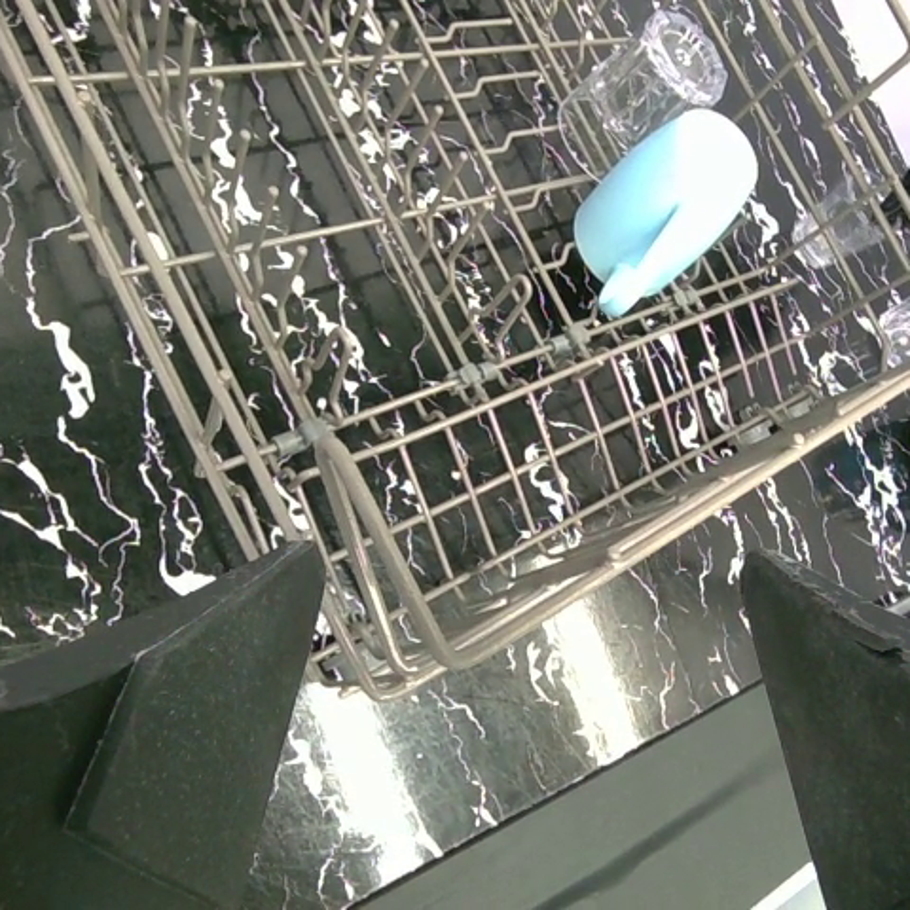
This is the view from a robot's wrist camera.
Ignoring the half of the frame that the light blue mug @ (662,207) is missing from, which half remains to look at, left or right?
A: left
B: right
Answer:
B
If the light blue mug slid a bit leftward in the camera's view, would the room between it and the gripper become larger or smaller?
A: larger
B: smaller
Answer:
B
